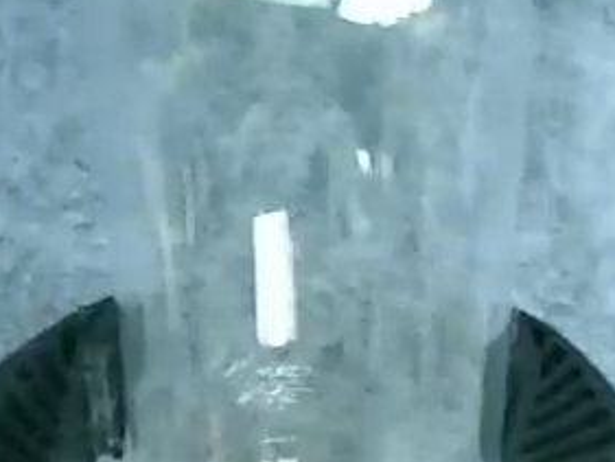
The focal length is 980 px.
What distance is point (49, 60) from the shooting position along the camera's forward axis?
0.367ft

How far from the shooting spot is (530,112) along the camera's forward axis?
117mm

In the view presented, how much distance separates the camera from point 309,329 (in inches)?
4.80

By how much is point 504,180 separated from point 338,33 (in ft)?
0.09

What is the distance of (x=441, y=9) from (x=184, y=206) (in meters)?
0.04

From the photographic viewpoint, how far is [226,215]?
0.383ft

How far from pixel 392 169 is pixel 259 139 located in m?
0.02

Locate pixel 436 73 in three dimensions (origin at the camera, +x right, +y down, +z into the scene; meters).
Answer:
(0.015, -0.018, 0.114)

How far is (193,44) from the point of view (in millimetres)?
112

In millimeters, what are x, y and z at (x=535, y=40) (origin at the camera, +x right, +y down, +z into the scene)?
(26, -22, 113)

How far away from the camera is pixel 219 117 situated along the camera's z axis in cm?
11.6

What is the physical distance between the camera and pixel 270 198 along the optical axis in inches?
4.59

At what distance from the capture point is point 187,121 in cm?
11.6

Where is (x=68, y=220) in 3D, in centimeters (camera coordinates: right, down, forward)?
(-3.0, -0.1, 12.2)

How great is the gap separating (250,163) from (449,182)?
0.080 feet

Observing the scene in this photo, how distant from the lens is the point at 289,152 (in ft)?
0.39

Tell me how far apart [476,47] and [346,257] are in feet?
0.09
